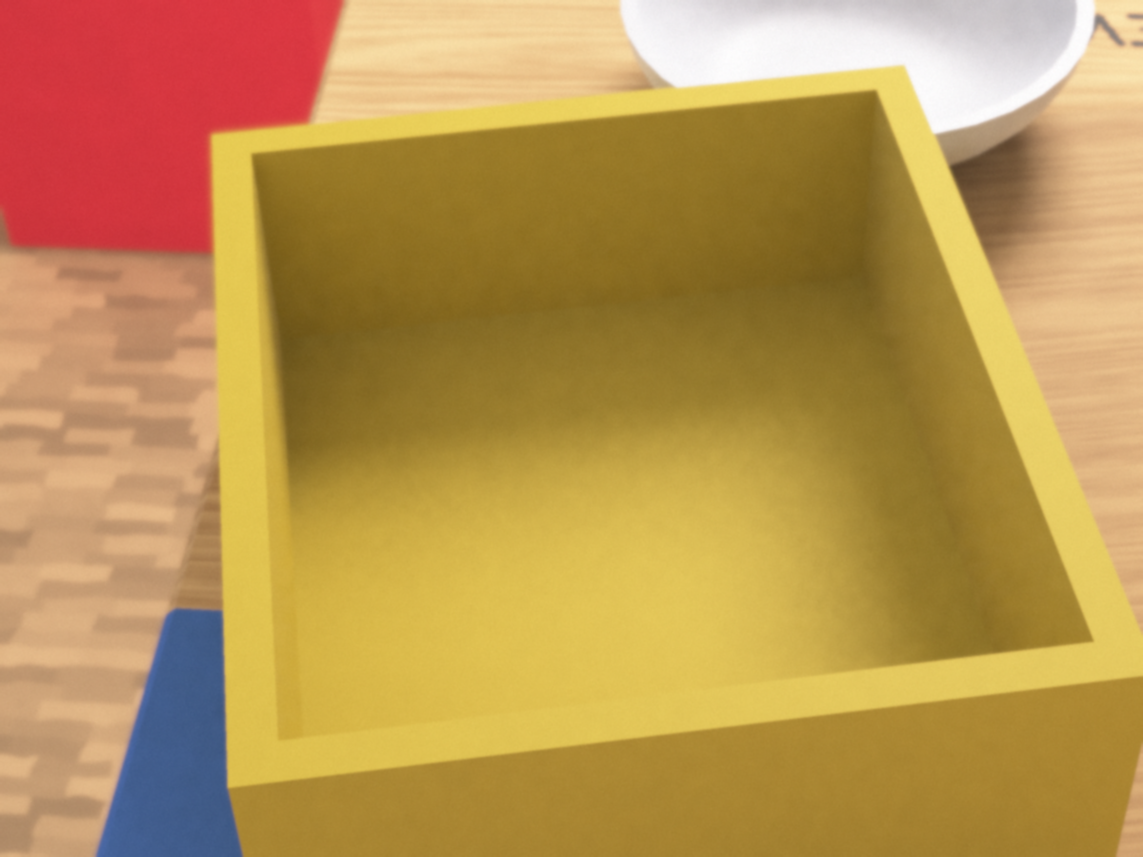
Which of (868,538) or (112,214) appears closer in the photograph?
(868,538)

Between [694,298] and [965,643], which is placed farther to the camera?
[694,298]

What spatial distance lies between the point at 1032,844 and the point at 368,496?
13.1 cm

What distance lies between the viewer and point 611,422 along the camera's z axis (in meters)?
0.41

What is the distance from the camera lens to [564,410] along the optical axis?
40.7 cm

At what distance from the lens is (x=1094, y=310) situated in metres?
0.43

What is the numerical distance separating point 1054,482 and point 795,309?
10.4cm

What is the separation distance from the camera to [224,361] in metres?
0.35

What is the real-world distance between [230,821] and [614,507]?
87mm

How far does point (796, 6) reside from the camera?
49.4 centimetres

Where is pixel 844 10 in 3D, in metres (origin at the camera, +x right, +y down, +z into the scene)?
(0.060, -0.091, 0.494)

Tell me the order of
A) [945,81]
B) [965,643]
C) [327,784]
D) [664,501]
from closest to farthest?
[327,784], [965,643], [664,501], [945,81]

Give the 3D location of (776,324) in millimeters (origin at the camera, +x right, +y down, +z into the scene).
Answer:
(38, -20, 423)

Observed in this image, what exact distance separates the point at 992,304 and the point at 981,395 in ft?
0.05

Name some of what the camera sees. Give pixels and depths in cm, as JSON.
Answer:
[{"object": "tray", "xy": [649, 493], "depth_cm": 39.1}]

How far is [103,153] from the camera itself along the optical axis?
1.71 m

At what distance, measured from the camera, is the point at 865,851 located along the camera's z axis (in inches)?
12.71

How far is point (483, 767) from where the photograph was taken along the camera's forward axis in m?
0.30
